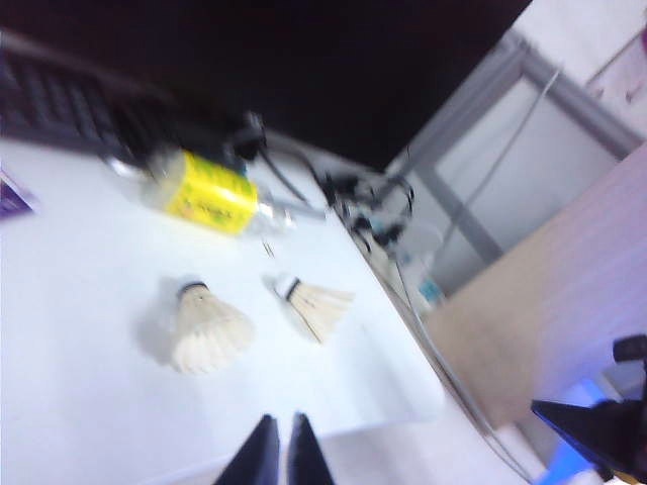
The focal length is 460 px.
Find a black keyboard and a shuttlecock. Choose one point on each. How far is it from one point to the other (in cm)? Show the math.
Black keyboard: at (53, 105), depth ≈ 43.3 cm
Shuttlecock: at (319, 307), depth ≈ 48.8 cm
Gap across the image ≈ 31.8 cm
Depth gap = 48.8 - 43.3 = 5.5 cm
Distance = √(gap across the image² + depth gap²) = √(31.8² + 5.5²) = 32.3 cm
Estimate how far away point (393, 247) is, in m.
0.85
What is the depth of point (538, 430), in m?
0.74
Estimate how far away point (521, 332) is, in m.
0.67
